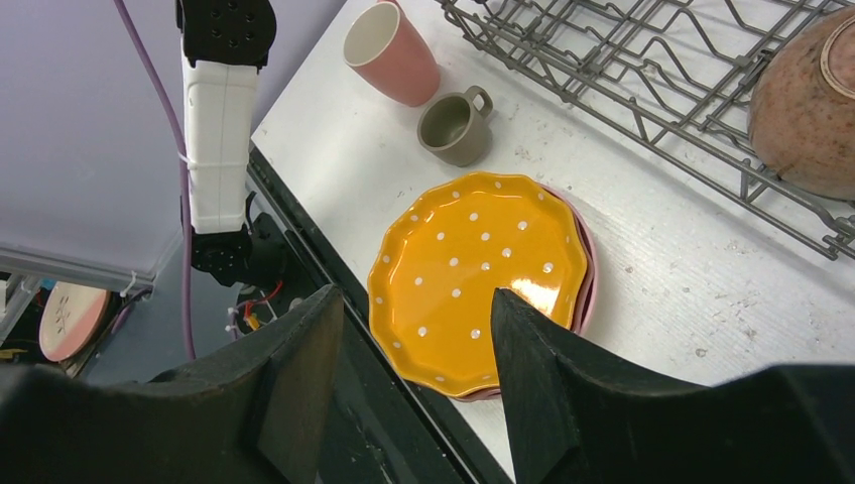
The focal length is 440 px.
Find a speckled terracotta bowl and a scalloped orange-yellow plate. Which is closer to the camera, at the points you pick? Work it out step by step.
Speckled terracotta bowl: pixel (803, 101), depth ≈ 26.8 cm
Scalloped orange-yellow plate: pixel (482, 237), depth ≈ 39.0 cm
Compare the depths: 26.8 < 39.0
Closer: speckled terracotta bowl
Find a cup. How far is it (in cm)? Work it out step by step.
Position in the image: (387, 52)
Opposite edges: (369, 83), (418, 33)
Size in the image = √((418 − 369)² + (83 − 33)²) = 70 px
Actual size ≈ 7.5 cm
Depth = focal length × actual size ÷ size in the image = 440 × 7.5 ÷ 70 = 47.1 cm
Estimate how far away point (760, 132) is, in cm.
30.2
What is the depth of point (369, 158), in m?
0.571
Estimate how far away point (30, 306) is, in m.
1.123
